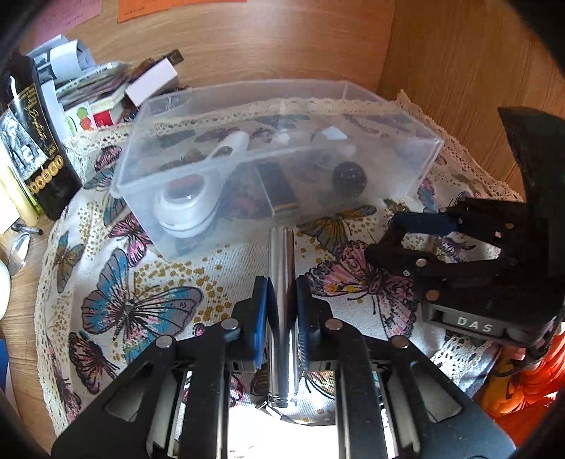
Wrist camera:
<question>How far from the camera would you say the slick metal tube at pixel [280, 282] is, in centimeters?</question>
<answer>11.1 cm.</answer>
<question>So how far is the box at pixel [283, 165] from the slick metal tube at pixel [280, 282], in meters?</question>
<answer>0.061 m.</answer>
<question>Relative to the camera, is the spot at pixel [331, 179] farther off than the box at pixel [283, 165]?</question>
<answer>Yes.</answer>
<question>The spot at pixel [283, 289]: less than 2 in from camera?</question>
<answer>No.</answer>
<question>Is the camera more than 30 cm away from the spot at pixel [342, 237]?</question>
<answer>No.</answer>
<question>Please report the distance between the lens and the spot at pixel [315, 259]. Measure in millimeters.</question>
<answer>149 mm.</answer>
